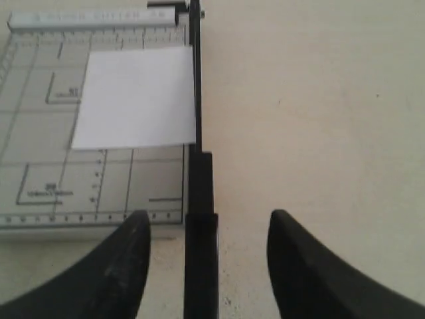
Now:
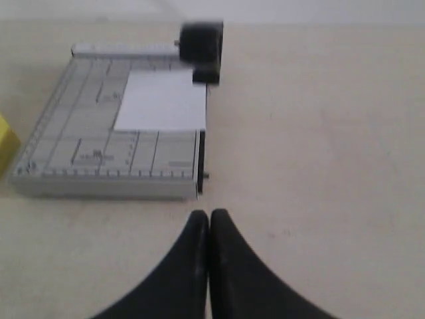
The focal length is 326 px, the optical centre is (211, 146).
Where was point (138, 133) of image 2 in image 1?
[105, 152]
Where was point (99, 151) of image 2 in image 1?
[53, 185]
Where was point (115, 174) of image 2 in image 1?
[76, 221]
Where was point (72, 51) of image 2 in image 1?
[10, 25]
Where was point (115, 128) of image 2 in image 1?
[74, 148]
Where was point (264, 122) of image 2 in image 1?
[271, 114]
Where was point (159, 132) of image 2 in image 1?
[133, 149]
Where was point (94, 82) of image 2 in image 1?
[42, 72]
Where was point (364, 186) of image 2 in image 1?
[400, 205]
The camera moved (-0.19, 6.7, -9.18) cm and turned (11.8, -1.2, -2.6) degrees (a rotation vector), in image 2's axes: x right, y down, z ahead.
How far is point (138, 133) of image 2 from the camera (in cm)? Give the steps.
Same point in image 1: (105, 152)
Lens distortion: small
Without the rotation = (105, 152) rotated by (-11.8, 1.2, 2.6) degrees = (108, 215)
Shift in y = 215 - 133 = 82 px
Pixels from centre = 215 - 146 = 69 px
Depth = (focal length × move down - pixels from centre × move ahead) / shift = (326 × 6.7 - 69 × (-9.18)) / 82 = (2184.2 - (-633.42)) / 82 = 2817.62 / 82 = 34.4 cm
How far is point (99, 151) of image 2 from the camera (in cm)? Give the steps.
Same point in image 1: (53, 185)
Lens distortion: small
Without the rotation = (53, 185) rotated by (-11.8, 1.2, 2.6) degrees = (51, 248)
Shift in y = 248 - 151 = 97 px
Pixels from centre = 248 - 146 = 102 px
Depth = (focal length × move down - pixels from centre × move ahead) / shift = (326 × 6.7 - 102 × (-9.18)) / 97 = (2184.2 - (-936.36)) / 97 = 3120.56 / 97 = 32.2 cm
